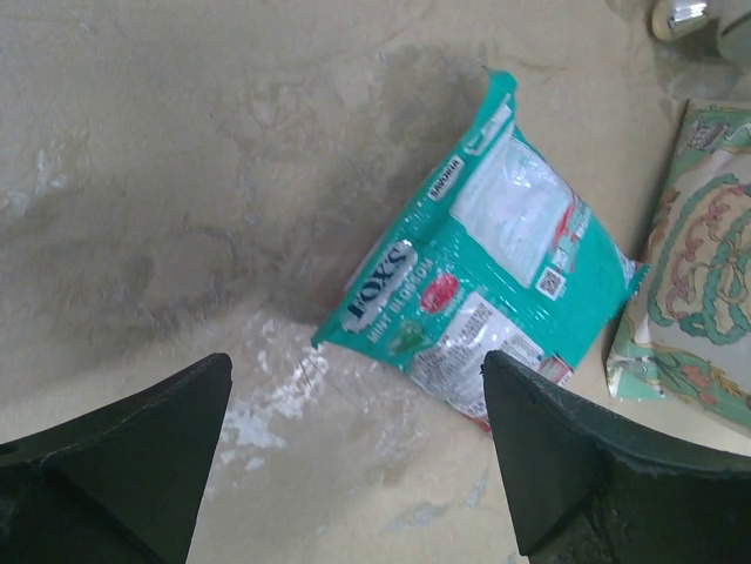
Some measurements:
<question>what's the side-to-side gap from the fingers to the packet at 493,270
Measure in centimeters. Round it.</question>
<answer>6 to the right</answer>
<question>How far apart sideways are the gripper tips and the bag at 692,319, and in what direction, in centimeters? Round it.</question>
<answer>17 to the right</answer>
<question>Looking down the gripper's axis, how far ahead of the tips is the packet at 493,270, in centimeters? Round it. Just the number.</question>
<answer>6</answer>
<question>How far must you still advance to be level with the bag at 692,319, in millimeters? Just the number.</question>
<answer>67</answer>
